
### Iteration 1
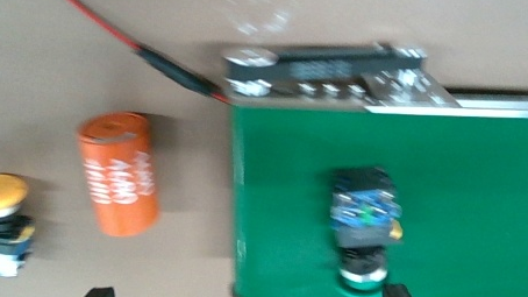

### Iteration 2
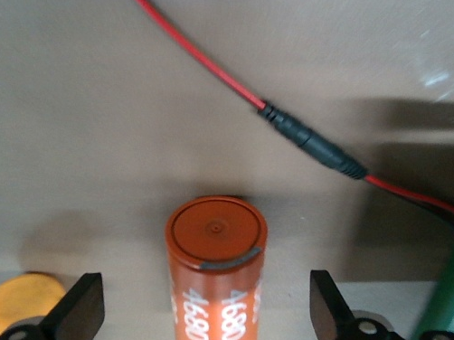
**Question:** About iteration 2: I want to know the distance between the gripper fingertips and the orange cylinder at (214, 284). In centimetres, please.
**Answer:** around 2.6 centimetres

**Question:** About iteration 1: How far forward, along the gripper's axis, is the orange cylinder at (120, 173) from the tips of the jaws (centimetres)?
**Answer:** around 14.3 centimetres

